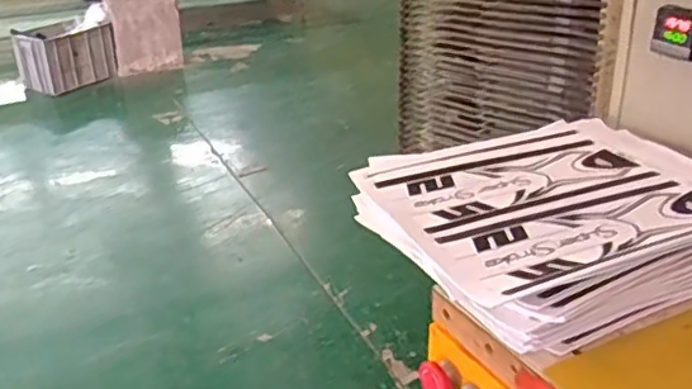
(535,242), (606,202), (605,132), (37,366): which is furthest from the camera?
(37,366)

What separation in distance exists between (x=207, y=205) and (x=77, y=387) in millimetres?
945

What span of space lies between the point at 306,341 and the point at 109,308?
0.60 meters

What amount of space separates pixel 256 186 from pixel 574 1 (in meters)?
1.41

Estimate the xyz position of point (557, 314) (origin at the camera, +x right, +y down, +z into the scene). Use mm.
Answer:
(158, 90, 568)

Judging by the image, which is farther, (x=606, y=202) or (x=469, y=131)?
(x=469, y=131)

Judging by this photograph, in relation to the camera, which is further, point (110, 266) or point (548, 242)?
point (110, 266)

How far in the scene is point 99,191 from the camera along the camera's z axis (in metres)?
2.66

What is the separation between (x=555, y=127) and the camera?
2.779 ft

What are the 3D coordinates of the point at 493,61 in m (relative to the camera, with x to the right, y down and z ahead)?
(0.393, -0.363, 1.960)

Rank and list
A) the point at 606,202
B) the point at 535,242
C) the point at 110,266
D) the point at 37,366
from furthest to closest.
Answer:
the point at 110,266, the point at 37,366, the point at 606,202, the point at 535,242

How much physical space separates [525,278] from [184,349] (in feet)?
4.59

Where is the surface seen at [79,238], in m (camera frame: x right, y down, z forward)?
(-0.899, 0.150, 2.324)

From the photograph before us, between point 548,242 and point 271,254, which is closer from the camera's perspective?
point 548,242

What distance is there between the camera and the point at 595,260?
1.982 feet

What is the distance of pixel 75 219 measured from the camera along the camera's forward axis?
247.3cm

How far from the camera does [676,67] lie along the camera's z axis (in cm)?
81.0

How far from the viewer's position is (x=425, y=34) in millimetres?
2091

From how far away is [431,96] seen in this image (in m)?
2.16

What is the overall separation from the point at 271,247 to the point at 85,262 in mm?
592

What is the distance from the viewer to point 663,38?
80.6 centimetres

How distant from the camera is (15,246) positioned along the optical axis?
2.27 m

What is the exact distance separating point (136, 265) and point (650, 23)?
5.872 ft
